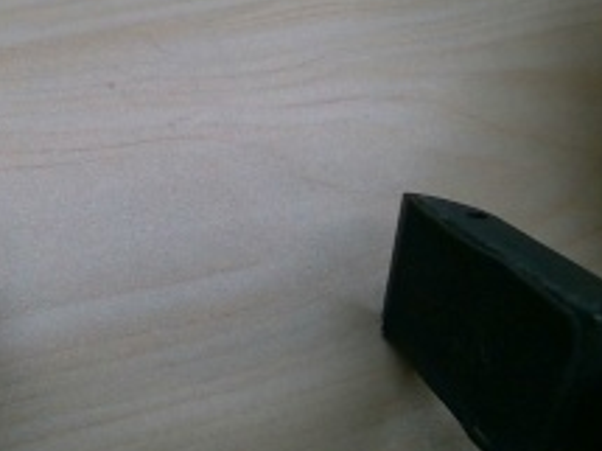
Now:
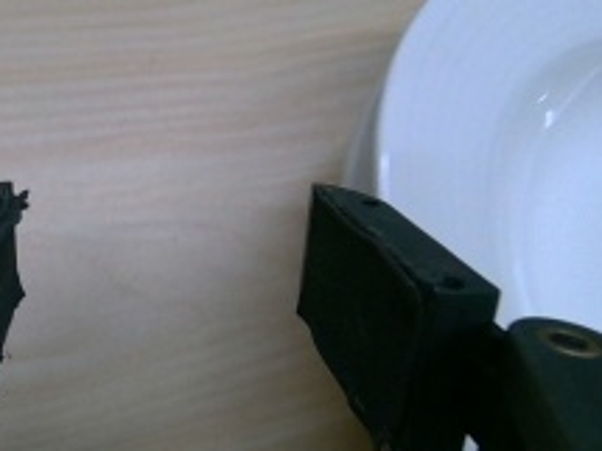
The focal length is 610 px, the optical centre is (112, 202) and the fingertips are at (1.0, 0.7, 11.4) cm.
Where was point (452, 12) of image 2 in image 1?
out of view
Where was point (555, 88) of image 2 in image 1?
out of view
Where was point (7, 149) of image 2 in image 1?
[127, 27]
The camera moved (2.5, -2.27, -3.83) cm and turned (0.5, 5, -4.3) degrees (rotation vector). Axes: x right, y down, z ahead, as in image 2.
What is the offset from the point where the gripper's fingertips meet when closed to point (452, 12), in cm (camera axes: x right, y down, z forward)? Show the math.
Match in image 1: out of view, so can't triangulate
Estimated depth ≈ 15.6 cm
Right of the camera = (x - centre x) × depth / focal length = (452 - 112) × 15.6 / 610 = 8.7 cm
Down from the camera = (y - centre y) × depth / focal length = (12 - 202) × 15.6 / 610 = -4.9 cm
Offset = (right, down, depth) - fingertips = (8.7, -4.9, 15.6) - (1.0, 0.7, 11.4) = (7.7, -5.6, 4.2) cm
Between the fingers? no
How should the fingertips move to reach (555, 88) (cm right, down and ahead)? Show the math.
Match in image 1: out of view, so can't triangulate
Estimated depth ≈ 16.2 cm
Right of the camera ≈ 11.9 cm
Down from the camera ≈ -3.1 cm
Offset = (right, down, depth) - fingertips = (11.9, -3.1, 16.2) - (1.0, 0.7, 11.4) = (10.9, -3.8, 4.8) cm
Between the fingers? no
